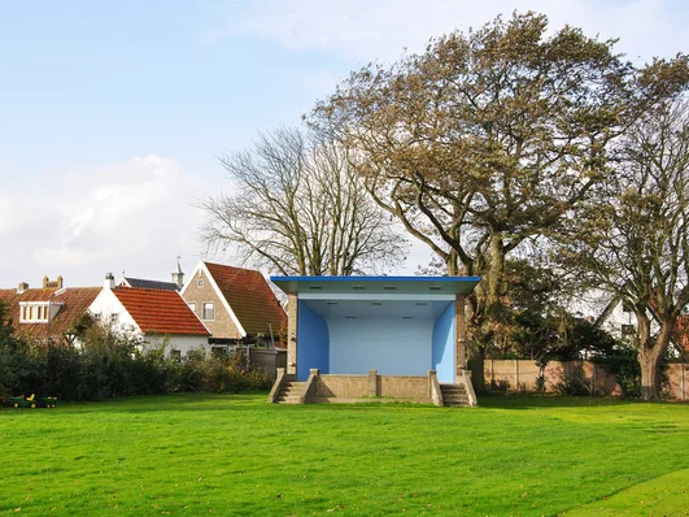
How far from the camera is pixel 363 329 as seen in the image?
3867 centimetres

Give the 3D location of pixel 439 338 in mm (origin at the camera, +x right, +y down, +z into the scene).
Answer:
(4108, 3462, 37042)

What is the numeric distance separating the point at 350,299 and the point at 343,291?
0.46m

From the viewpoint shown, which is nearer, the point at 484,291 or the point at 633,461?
the point at 633,461

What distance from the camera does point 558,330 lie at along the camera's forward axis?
134 feet

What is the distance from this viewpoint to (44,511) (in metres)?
9.41

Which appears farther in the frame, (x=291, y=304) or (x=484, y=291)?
(x=484, y=291)

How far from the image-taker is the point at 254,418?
2000cm

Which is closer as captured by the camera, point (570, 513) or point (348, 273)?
point (570, 513)

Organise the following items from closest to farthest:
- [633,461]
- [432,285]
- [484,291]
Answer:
[633,461]
[432,285]
[484,291]

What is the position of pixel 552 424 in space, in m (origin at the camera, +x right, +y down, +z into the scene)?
(5.08, 4.05, 20.94)

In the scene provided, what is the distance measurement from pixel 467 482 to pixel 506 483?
0.54m

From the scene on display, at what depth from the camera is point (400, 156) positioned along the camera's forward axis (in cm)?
3099

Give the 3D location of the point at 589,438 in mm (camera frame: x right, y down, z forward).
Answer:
(5085, 3727, 17739)

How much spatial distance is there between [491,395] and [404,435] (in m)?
21.4

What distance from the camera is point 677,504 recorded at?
425 inches

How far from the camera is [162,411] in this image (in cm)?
2205

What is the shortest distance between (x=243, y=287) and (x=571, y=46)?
28.2 meters

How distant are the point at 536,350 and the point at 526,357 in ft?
2.20

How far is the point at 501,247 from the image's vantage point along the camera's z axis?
1416 inches

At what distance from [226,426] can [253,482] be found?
256 inches

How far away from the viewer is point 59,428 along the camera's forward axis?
16960mm

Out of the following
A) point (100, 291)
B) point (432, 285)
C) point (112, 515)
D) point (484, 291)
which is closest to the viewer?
point (112, 515)
